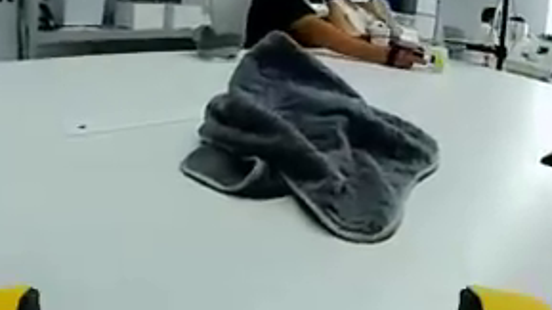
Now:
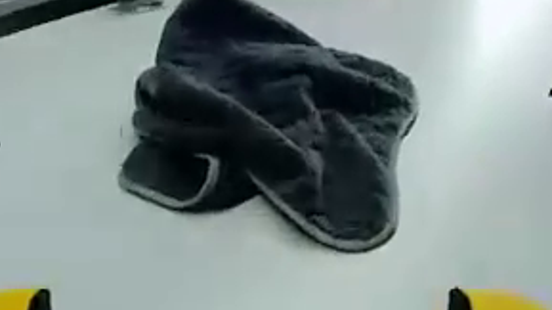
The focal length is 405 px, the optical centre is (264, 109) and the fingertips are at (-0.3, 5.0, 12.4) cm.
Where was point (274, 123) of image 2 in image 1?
[309, 140]
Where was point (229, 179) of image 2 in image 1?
[269, 177]
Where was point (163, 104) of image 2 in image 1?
[227, 117]
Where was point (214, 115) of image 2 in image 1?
[265, 128]
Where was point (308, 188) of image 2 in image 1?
[328, 190]
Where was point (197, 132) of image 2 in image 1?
[250, 140]
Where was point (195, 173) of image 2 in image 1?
[243, 169]
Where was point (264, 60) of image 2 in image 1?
[313, 99]
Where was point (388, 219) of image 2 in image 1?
[388, 222]
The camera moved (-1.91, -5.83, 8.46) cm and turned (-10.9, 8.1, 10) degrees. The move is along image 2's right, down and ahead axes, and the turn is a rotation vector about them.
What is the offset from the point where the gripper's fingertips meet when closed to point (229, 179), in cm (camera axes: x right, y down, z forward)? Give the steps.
In image 1: (269, 177)
Lens distortion: small
With the camera's turn undone = (269, 177) rotated by (10.9, -8.1, -10) degrees = (217, 103)
Shift in y = 103 - 179 = -76 px
Pixels from centre = 103 - 109 = -6 px
Depth = (focal length * move down - pixels from centre * move ahead) / shift = (405 * (-5.83) - (-6) * 8.46) / (-76) = (-2361.15 - (-50.76)) / (-76) = -2310.39 / (-76) = 30.4 cm
Right of the camera = (x - centre x) * depth / focal length = (229 - 264) * 30.4 / 405 = -2.6 cm
Down from the camera = (y - centre y) * depth / focal length = (179 - 109) * 30.4 / 405 = 5.3 cm
From the fingertips = (right, down, depth) - fingertips = (-2.6, 5.3, 30.4) - (-0.3, 5.0, 12.4) = (-2.3, 0.3, 18.0) cm
Would closing now pinch that exact spot? no
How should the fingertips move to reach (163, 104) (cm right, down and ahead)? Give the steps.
In image 1: (227, 117)
Lens distortion: small
With the camera's turn undone = (227, 117) rotated by (10.9, -8.1, -10) degrees = (163, 51)
Shift in y = 51 - 104 = -53 px
Pixels from centre = 51 - 109 = -58 px
Depth = (focal length * move down - pixels from centre * move ahead) / shift = (405 * (-5.83) - (-58) * 8.46) / (-53) = (-2361.15 - (-490.68)) / (-53) = -1870.47 / (-53) = 35.3 cm
Right of the camera ~ -9.0 cm
Down from the camera ~ -0.4 cm
From the fingertips = (right, down, depth) - fingertips = (-9.0, -0.4, 35.3) - (-0.3, 5.0, 12.4) = (-8.7, -5.4, 22.9) cm
Would closing now pinch that exact spot? no
